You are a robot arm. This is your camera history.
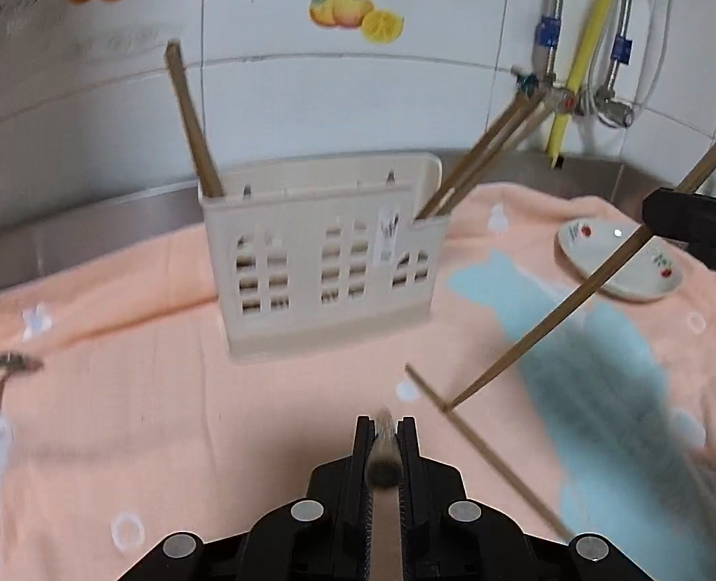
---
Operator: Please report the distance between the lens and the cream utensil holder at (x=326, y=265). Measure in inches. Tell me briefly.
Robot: Its depth is about 12.0 inches.
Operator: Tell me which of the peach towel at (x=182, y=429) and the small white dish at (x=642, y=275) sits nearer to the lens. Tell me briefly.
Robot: It looks like the peach towel is nearer.
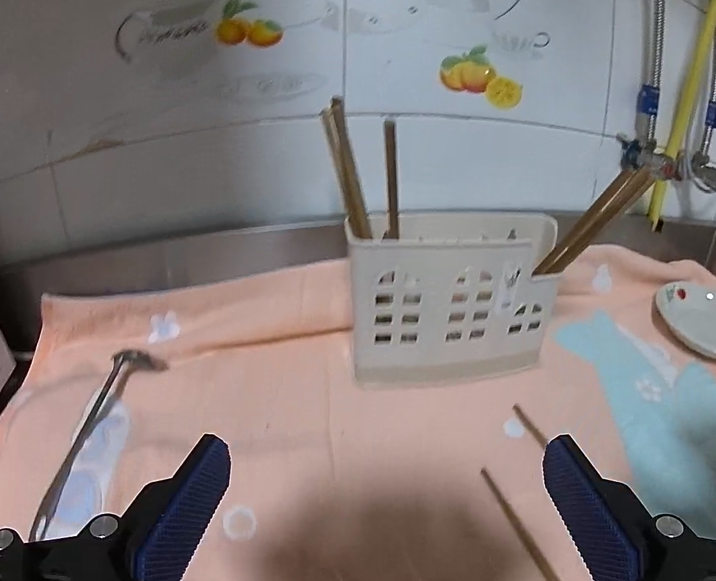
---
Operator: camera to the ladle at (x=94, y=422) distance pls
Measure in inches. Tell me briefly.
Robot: Estimated at 11.9 inches.
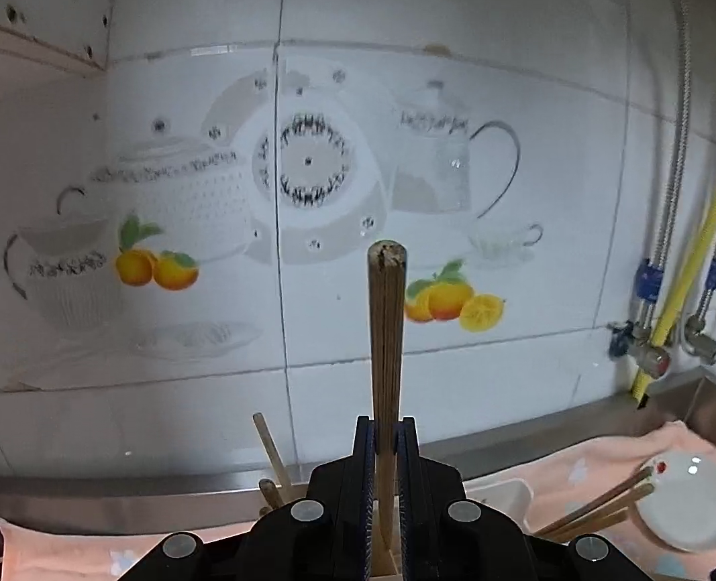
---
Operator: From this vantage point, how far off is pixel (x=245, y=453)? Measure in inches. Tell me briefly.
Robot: Depth: 13.9 inches.
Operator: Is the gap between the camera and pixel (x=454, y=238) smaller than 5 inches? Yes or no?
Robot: No.
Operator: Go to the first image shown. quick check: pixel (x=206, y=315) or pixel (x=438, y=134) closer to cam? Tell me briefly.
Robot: Pixel (x=206, y=315), I think.
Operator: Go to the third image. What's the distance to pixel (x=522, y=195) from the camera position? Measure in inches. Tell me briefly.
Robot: 13.0 inches from the camera.
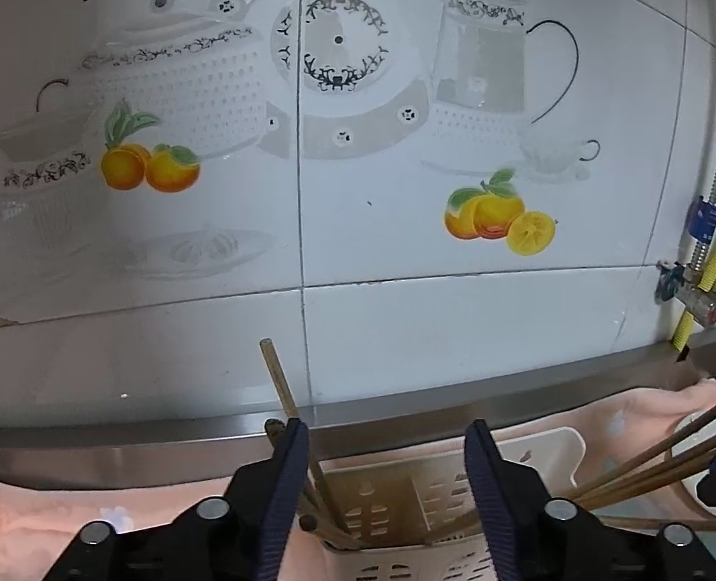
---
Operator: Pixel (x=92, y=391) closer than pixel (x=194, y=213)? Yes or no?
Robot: No.
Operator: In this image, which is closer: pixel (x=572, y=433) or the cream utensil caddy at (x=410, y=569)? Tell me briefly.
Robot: Looks like the cream utensil caddy at (x=410, y=569).
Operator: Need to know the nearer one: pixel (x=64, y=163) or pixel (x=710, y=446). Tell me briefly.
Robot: Pixel (x=710, y=446) is nearer the lens.
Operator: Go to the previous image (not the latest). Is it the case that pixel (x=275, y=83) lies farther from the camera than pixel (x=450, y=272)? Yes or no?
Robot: No.
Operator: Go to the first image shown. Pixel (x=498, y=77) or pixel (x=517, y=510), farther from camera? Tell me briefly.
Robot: Pixel (x=498, y=77), I'd say.
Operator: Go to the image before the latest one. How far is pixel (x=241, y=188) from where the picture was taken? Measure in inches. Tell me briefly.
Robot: Looks like 10.9 inches.
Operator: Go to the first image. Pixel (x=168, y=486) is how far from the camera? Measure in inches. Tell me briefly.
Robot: 9.1 inches from the camera.
